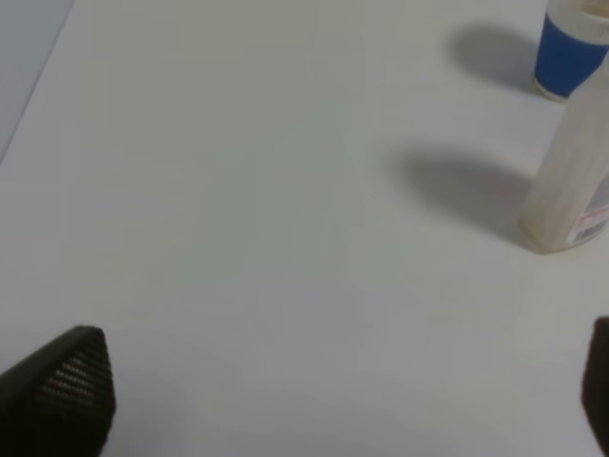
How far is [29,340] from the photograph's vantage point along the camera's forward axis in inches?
14.89

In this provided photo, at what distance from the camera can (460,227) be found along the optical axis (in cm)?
40.9

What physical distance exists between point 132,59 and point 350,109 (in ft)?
0.691

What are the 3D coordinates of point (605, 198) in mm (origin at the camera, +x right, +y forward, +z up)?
(183, 354, 16)

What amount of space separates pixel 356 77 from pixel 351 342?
0.246 metres

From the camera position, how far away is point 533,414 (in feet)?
1.093

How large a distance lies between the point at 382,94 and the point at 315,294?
19.7cm

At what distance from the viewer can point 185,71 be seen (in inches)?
20.54

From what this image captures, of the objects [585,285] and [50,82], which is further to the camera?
[50,82]

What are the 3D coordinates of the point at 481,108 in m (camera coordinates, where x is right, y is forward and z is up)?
(0.145, 0.474, 0.095)

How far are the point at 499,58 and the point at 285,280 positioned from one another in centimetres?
28.2

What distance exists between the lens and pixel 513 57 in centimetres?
50.6

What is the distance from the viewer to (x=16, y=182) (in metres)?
0.458

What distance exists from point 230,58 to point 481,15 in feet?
0.772

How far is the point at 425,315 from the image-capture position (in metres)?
0.372

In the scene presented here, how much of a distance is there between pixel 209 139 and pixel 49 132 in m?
0.136

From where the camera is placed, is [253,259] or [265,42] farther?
[265,42]

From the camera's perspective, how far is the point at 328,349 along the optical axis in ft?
1.189

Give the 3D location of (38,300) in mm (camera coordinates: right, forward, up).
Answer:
(-179, 395, -51)

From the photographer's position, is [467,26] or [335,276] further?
[467,26]

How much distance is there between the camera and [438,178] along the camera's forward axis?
435mm
